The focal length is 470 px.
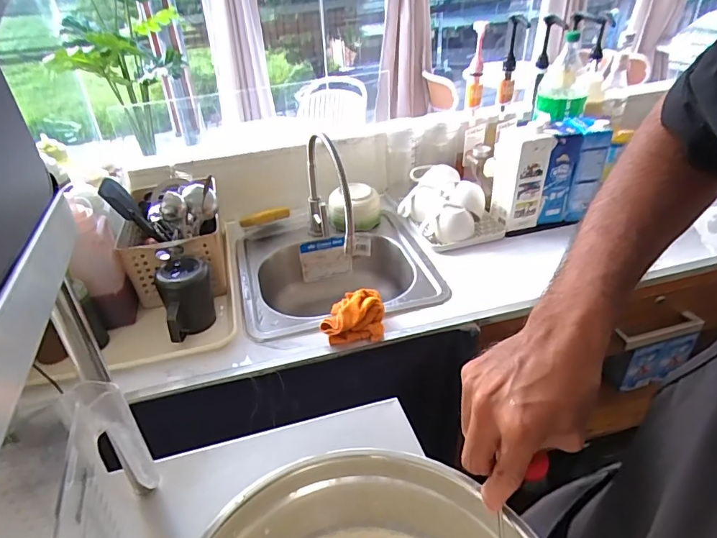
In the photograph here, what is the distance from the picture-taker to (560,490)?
0.414 metres

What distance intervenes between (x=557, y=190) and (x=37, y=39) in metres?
2.424

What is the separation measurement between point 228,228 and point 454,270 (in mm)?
509

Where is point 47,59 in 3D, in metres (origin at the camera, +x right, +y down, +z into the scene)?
(-1.132, -0.764, 1.649)

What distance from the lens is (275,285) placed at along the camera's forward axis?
0.978 meters

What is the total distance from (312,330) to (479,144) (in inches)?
23.61

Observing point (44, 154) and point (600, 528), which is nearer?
point (600, 528)

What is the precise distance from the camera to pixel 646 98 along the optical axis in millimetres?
1165

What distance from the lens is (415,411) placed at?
824mm

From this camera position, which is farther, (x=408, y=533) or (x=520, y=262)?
(x=520, y=262)

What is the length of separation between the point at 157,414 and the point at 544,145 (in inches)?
32.11

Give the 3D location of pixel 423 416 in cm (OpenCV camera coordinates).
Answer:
(11.3, 26.1, 83.1)

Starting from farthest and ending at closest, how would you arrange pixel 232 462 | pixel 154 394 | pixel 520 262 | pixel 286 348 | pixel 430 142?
pixel 430 142, pixel 520 262, pixel 286 348, pixel 154 394, pixel 232 462

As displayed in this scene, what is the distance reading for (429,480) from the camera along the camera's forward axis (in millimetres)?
391

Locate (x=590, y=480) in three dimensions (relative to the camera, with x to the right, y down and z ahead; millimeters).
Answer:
(188, 173, 391)

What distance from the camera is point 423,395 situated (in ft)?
2.678

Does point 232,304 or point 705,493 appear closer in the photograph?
point 705,493

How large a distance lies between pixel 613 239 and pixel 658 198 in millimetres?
45

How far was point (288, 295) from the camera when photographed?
3.278 feet

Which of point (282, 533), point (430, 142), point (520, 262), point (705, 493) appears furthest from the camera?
point (430, 142)

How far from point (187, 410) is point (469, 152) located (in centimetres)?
80.0

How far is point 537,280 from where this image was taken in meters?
0.956

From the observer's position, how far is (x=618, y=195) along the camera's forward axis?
375mm
